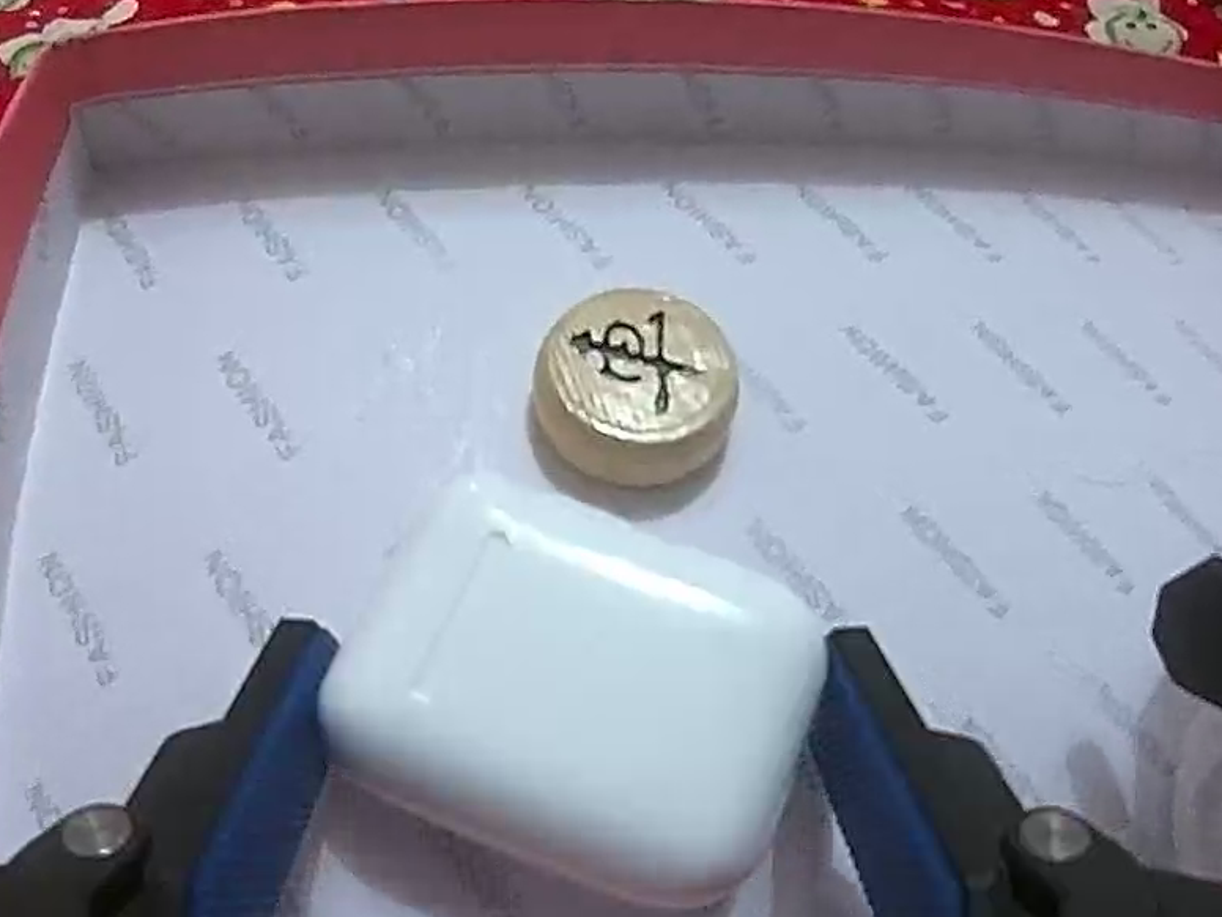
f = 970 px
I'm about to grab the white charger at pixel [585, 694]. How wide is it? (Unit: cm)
5.2 cm
